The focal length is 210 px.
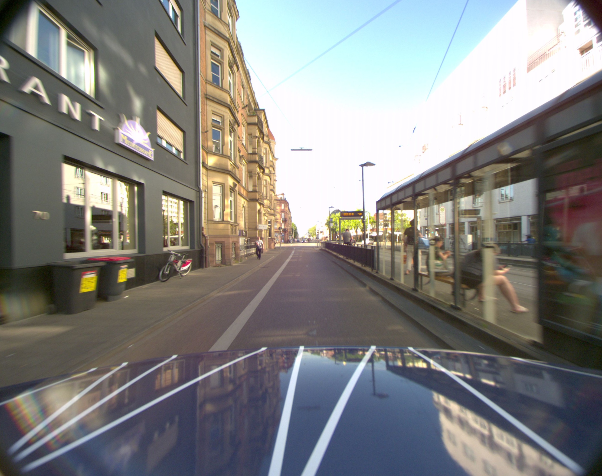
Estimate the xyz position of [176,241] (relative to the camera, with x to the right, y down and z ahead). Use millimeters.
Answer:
(-6303, 43, 10624)

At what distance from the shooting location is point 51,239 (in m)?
4.41

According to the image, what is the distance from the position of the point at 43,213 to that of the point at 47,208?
14cm

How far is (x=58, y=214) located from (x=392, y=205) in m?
7.98

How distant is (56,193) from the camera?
4.52m

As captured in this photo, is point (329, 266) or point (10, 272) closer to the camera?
point (10, 272)

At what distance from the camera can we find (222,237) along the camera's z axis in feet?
40.0

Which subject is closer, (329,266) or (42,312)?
(42,312)

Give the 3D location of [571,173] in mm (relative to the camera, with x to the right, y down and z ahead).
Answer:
(2437, -598, 1911)

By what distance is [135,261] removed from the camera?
6.56 m

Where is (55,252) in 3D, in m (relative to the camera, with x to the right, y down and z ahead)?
(-5.21, 0.25, 4.48)

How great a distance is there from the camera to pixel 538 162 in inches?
86.9

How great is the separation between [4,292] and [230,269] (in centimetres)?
791

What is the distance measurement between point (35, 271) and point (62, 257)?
2.39 ft

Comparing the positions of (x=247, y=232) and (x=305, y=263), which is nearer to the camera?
(x=305, y=263)

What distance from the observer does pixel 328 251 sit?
21.3m

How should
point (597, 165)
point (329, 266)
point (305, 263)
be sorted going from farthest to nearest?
point (305, 263) → point (329, 266) → point (597, 165)

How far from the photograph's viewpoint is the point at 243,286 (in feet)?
26.2

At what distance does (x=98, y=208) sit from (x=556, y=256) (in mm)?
15451

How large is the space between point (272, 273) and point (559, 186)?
9.99 metres

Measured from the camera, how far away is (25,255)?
4.00m

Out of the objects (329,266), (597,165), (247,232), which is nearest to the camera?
(597,165)

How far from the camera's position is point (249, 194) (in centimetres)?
2141
